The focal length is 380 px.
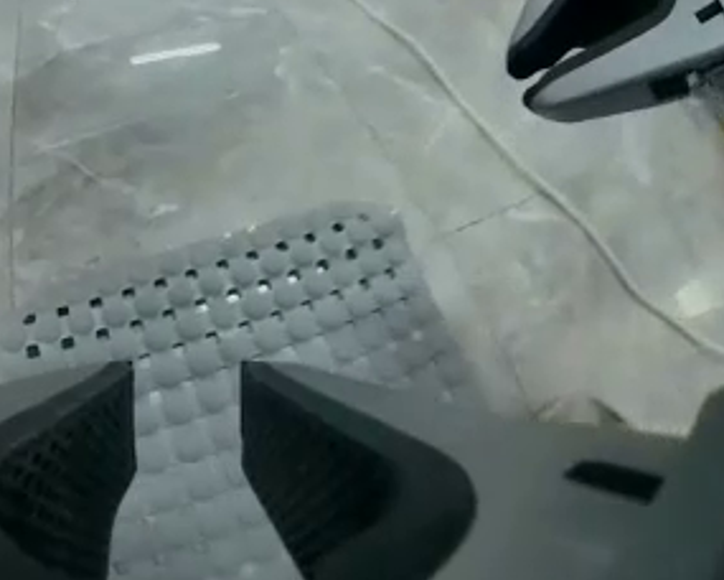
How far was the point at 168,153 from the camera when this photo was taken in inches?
13.12

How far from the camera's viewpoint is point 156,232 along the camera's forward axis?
305 millimetres

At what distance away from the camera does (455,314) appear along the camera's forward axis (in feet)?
1.263

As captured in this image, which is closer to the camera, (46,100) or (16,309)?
(16,309)

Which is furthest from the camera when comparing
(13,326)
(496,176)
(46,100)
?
(496,176)

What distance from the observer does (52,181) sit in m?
0.276

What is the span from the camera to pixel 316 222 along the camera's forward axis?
14.37 inches

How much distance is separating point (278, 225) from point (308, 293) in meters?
0.070

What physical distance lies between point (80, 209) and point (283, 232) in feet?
0.636

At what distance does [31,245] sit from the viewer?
0.831ft

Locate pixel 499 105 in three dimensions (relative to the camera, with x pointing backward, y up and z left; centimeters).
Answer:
(-53.1, 23.9, -20.6)

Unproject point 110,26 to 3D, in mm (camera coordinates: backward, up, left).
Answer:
(-364, 358, 320)

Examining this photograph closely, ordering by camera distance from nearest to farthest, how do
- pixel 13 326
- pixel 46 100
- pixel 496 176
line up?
pixel 13 326 < pixel 46 100 < pixel 496 176

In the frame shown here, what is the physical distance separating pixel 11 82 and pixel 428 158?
0.523 meters

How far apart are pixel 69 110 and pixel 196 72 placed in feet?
0.539

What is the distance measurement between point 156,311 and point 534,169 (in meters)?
0.467

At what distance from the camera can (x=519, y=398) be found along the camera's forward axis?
0.380m

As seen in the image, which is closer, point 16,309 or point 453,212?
point 16,309

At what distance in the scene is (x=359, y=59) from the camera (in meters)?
0.478

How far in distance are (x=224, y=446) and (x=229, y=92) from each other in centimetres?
36.3

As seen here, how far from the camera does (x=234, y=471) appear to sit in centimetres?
27.4

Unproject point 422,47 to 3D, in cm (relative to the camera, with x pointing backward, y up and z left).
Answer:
(-53.5, 34.7, -11.6)

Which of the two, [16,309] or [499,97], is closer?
[16,309]
